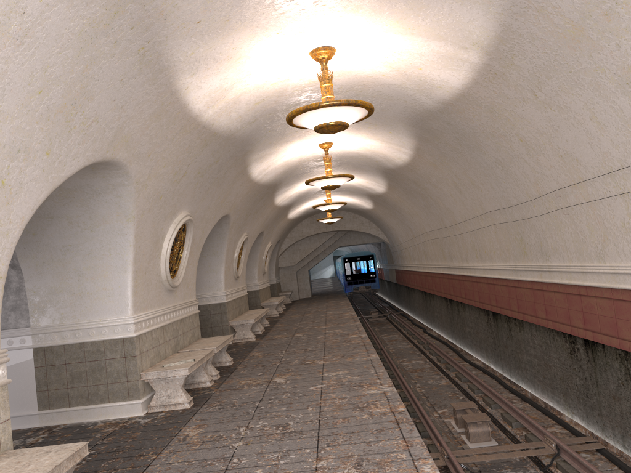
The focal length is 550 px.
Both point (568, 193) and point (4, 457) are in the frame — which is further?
point (568, 193)

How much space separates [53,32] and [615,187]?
16.9ft

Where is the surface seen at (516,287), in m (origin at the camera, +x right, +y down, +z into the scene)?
(3.37, 0.85, 9.17)

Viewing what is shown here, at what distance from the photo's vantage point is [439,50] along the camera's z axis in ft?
19.4

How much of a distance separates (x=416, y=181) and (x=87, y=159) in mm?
8869

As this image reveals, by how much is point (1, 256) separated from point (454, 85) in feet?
17.1

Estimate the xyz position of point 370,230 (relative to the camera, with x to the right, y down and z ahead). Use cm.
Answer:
(256, -30, 2532)

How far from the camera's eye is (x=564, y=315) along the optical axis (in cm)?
740

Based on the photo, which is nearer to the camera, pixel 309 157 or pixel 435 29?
pixel 435 29

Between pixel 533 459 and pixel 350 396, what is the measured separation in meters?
2.46

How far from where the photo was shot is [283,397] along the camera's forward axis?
6823mm

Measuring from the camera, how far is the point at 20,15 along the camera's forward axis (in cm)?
321

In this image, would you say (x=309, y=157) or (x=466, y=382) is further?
(x=309, y=157)

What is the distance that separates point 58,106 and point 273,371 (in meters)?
5.68

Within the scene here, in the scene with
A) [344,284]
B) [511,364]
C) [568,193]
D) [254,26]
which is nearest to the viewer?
[254,26]

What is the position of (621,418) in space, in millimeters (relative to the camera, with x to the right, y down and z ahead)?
(3567, 2123, 6372)

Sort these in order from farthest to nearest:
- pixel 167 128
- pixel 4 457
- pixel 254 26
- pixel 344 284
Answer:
pixel 344 284
pixel 167 128
pixel 254 26
pixel 4 457

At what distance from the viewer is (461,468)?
599 centimetres

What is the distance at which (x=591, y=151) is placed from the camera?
5.57m

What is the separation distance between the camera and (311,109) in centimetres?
578

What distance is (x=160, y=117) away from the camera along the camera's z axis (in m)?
5.70

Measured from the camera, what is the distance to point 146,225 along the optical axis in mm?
7013

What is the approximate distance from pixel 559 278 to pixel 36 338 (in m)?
6.83
